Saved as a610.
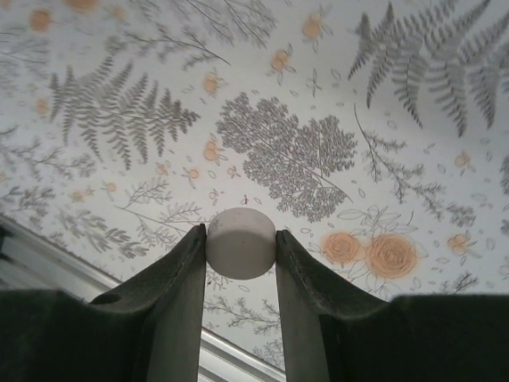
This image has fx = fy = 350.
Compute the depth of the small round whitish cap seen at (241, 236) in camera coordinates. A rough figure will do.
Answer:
135mm
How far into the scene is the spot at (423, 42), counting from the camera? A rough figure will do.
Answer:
265mm
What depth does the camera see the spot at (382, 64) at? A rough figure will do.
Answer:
273mm
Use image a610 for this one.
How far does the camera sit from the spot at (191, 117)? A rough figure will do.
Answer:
313mm
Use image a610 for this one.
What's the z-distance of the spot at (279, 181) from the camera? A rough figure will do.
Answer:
306mm
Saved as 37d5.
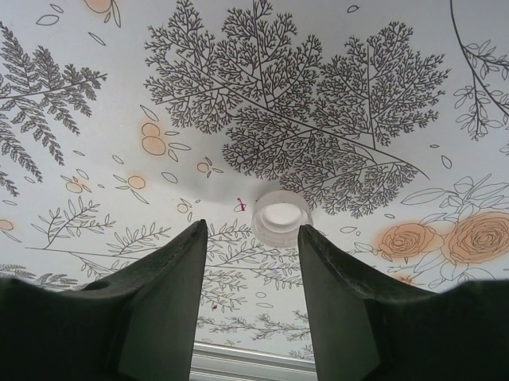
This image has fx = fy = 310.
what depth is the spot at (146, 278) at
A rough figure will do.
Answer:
80mm
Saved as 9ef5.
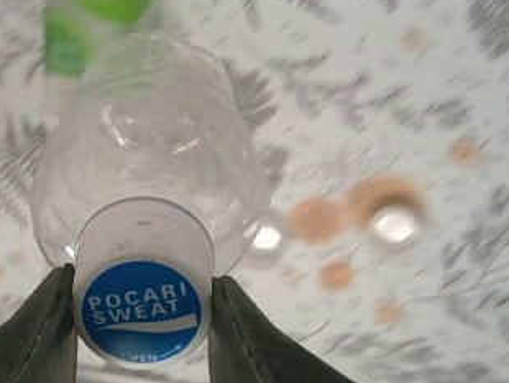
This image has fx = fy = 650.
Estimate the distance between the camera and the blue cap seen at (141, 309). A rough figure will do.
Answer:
119mm
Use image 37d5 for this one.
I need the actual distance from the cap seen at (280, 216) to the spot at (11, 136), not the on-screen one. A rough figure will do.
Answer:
134mm
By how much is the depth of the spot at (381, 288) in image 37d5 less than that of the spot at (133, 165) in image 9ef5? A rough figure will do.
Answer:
84mm
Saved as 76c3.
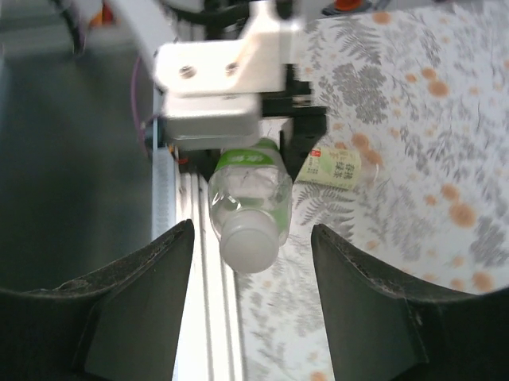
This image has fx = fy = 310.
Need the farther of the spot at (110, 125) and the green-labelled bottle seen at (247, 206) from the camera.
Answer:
the spot at (110, 125)
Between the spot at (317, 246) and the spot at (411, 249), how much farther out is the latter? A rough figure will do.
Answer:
357mm
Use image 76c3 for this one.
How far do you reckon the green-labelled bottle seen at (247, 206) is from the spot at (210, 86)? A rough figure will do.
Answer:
80mm
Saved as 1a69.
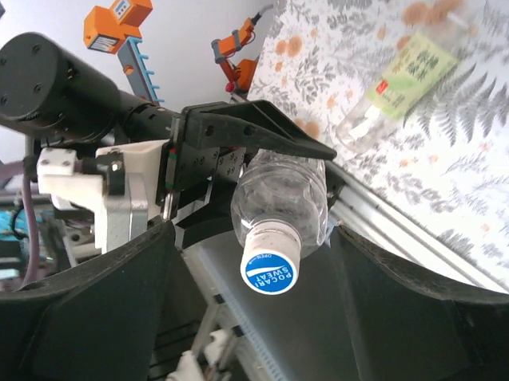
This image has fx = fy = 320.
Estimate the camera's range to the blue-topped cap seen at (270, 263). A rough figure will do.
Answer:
153mm
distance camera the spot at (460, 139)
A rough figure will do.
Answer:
399mm
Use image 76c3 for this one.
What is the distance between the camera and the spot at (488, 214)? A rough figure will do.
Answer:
510mm
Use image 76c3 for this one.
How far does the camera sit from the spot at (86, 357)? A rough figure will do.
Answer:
60mm
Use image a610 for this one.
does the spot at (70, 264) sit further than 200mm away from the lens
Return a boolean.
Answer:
true
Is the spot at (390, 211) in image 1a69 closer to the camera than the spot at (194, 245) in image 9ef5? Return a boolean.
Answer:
false
